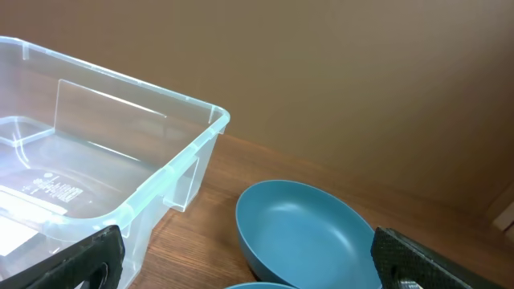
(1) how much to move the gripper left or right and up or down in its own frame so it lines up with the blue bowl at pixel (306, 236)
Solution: right 0.07 metres, down 0.21 metres
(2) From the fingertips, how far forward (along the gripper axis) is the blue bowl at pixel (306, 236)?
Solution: 0.22 metres
